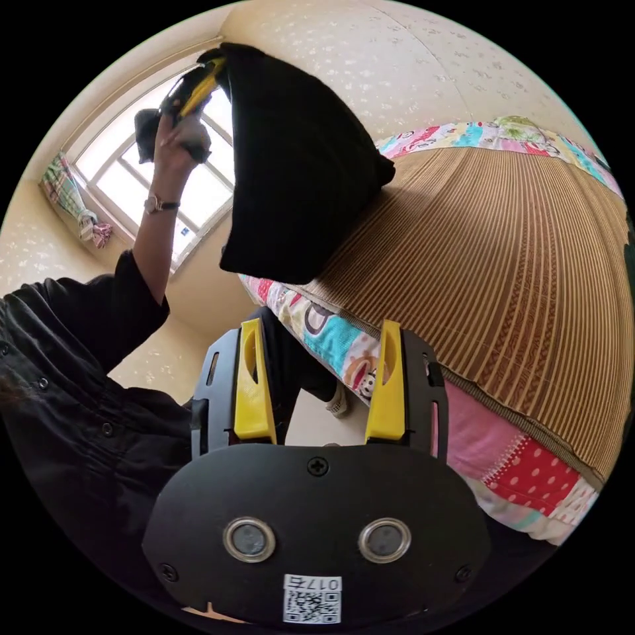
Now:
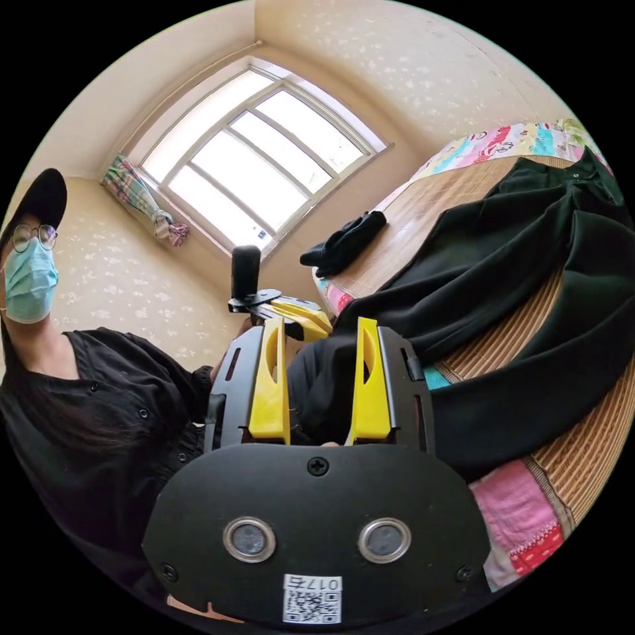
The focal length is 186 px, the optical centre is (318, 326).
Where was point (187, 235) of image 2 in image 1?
[110, 236]
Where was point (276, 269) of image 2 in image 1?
[197, 266]
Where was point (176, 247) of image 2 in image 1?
[99, 248]
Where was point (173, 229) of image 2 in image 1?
[97, 230]
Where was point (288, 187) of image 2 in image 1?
[214, 183]
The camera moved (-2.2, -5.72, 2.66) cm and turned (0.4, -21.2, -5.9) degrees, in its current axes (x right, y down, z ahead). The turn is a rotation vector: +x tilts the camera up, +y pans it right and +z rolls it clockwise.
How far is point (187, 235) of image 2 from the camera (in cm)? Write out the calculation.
Same point in image 1: (110, 236)
Lens distortion: too large to triangulate
Depth ≈ 131.3 cm
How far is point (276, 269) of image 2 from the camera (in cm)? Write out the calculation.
Same point in image 1: (197, 266)
Lens distortion: too large to triangulate
Depth ≈ 156.8 cm
